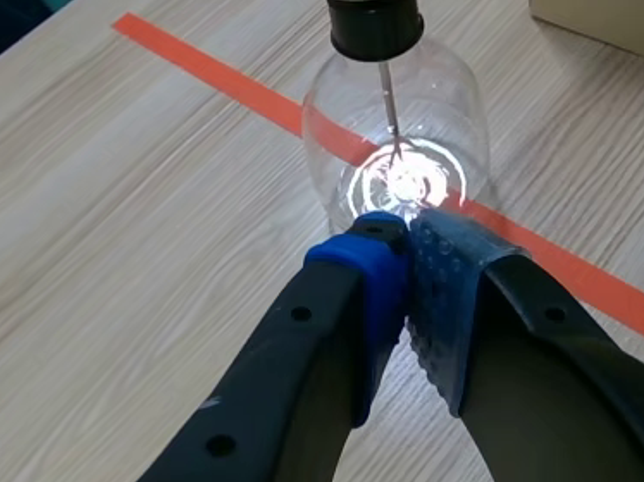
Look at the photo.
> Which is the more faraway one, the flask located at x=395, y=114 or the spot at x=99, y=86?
The spot at x=99, y=86
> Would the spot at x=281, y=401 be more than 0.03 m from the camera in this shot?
Yes
